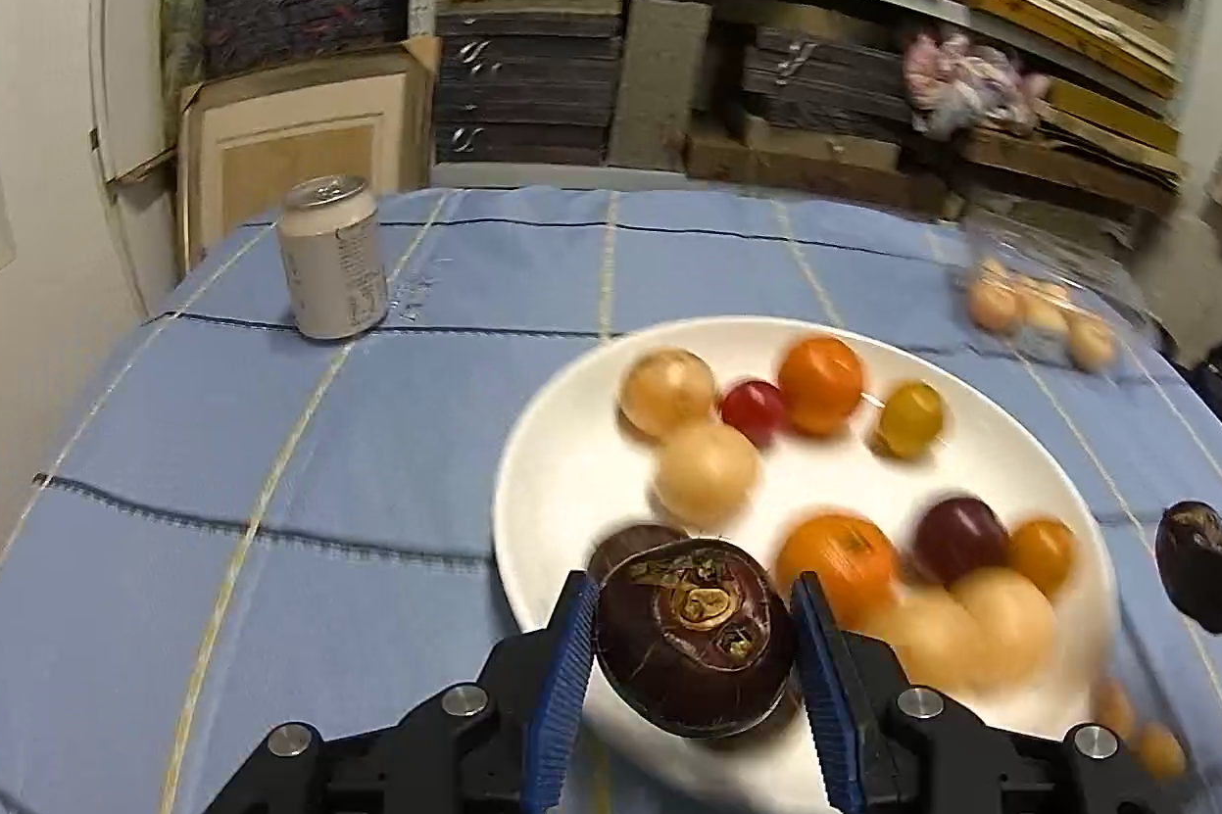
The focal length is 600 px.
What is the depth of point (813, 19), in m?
1.052
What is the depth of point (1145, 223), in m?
1.331
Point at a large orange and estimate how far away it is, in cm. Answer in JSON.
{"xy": [819, 371], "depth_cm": 27.7}
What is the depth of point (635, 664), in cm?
10.4
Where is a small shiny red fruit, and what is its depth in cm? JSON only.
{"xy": [754, 407], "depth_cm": 26.9}
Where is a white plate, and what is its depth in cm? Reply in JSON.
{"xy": [574, 477], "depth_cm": 24.5}
